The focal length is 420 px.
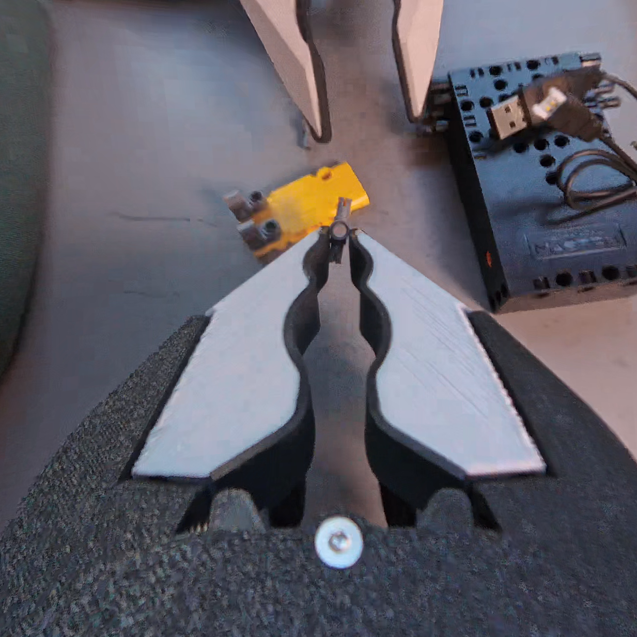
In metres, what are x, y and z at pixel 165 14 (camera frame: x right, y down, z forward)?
(-0.088, -0.176, 0.230)

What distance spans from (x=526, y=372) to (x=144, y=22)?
27.4 centimetres

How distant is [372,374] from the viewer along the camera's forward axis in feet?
0.27

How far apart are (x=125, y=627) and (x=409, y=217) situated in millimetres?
164

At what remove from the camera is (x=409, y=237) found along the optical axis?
17.8 cm

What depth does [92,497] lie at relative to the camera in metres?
0.07

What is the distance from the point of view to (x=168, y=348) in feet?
0.29

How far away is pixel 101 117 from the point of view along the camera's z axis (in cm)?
21.8

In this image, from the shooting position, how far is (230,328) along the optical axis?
93mm

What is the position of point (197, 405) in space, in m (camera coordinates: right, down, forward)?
(-0.021, 0.015, 0.077)

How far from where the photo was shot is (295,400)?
0.08 meters

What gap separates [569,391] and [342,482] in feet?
0.33

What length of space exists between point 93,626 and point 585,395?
0.16 m

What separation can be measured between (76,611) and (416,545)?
39mm

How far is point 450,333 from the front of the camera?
0.293 feet

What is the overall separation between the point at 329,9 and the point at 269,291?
0.20 metres

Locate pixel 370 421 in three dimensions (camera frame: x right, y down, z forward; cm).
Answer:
(1.0, 1.8, 7.5)

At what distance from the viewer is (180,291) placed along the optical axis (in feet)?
0.61
